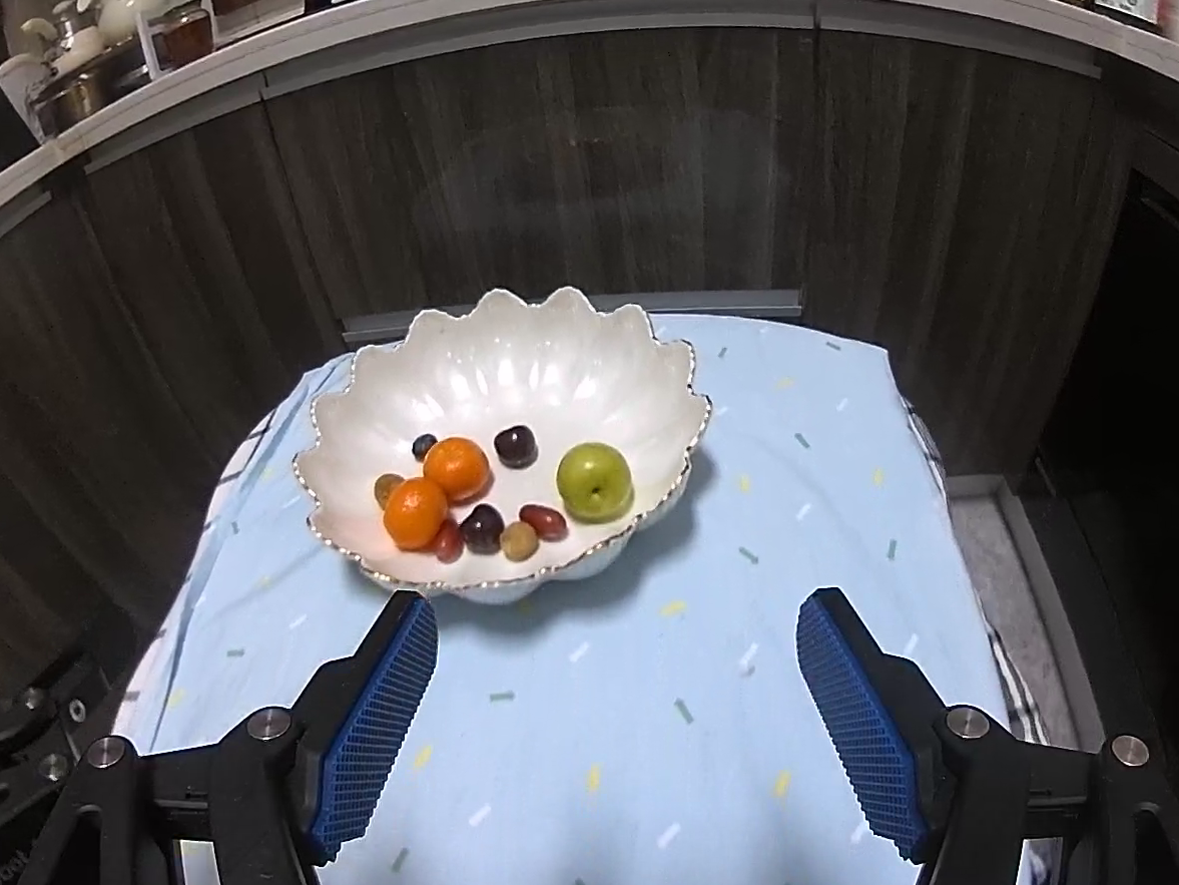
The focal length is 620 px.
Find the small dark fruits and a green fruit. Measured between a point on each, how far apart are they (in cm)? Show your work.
Small dark fruits: pixel (483, 527), depth ~ 38.3 cm
Green fruit: pixel (595, 480), depth ~ 38.1 cm
Difference across the image ~ 7.8 cm
Depth difference = 38.3 - 38.1 = 0.2 cm
Total distance = sqrt(difference across the image**2 + depth difference**2) = sqrt(7.8**2 + 0.2**2) = 7.8 cm
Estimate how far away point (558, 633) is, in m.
0.35
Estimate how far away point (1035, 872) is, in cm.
19.9
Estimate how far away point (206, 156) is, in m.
0.57
